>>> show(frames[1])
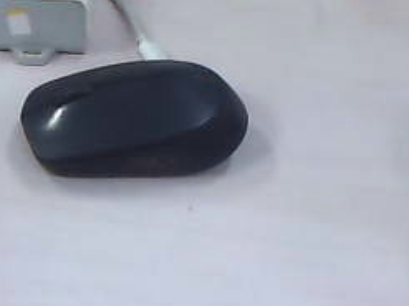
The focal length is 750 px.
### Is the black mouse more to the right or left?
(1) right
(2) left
2

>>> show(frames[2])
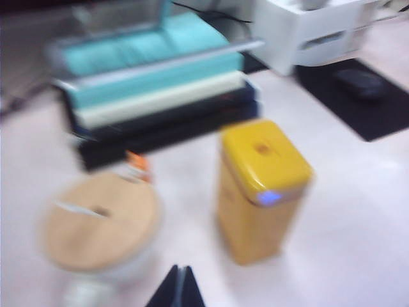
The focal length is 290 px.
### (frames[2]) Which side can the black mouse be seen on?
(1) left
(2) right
2

